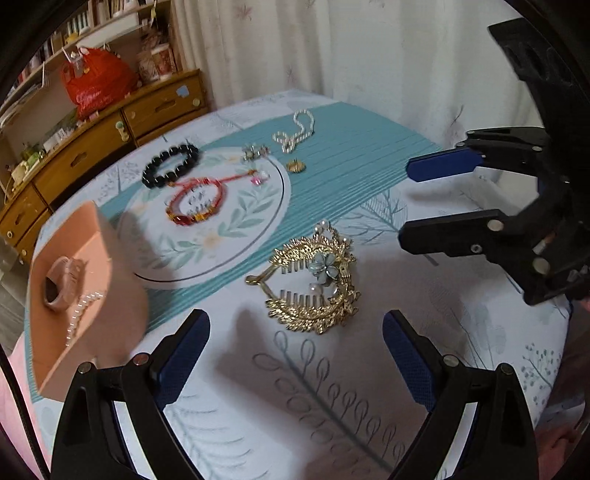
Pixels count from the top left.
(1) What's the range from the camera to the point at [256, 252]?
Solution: Roughly 17.2cm from the viewpoint.
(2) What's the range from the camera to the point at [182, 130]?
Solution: Roughly 34.5cm from the viewpoint.
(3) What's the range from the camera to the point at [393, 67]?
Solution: Roughly 24.7cm from the viewpoint.
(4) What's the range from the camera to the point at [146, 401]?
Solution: Roughly 4.6cm from the viewpoint.
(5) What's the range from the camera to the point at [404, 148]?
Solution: Roughly 25.8cm from the viewpoint.
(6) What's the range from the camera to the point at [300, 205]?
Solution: Roughly 19.9cm from the viewpoint.
